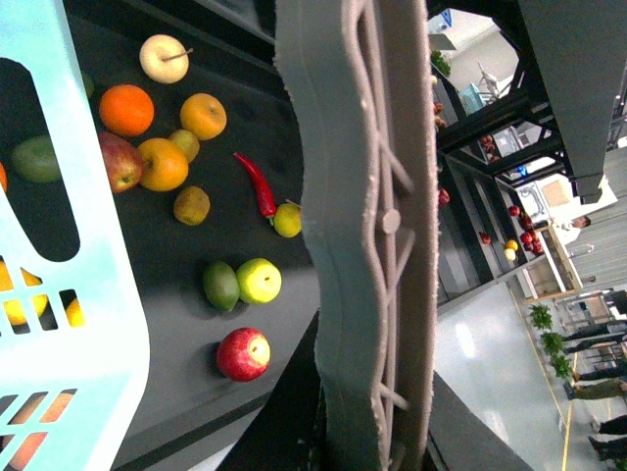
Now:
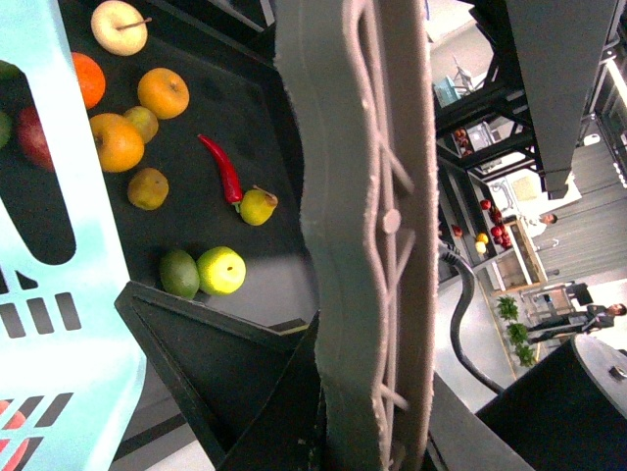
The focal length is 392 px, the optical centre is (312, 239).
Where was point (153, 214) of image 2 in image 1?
[196, 229]
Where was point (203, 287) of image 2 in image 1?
[242, 297]
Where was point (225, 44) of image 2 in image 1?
[258, 67]
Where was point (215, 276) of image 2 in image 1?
[253, 286]
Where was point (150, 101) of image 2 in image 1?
[191, 124]
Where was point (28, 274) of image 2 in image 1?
moved
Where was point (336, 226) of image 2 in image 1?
moved
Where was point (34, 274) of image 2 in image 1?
moved
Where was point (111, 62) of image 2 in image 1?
[158, 90]
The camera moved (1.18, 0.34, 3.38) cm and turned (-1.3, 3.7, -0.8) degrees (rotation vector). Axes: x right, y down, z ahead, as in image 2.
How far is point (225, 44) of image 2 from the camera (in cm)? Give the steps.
Match in image 1: (258, 67)
Lens distortion: small
With the camera's turn undone = (258, 67) rotated by (1.3, -3.7, 0.8) degrees = (234, 53)
Disparity in x = 234 - 225 = 9 px, too small to triangulate
Depth by eye ≈ 80.8 cm
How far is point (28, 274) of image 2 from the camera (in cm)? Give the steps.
Match in image 1: it moved, so can't triangulate
Depth by eye ≈ 22.9 cm
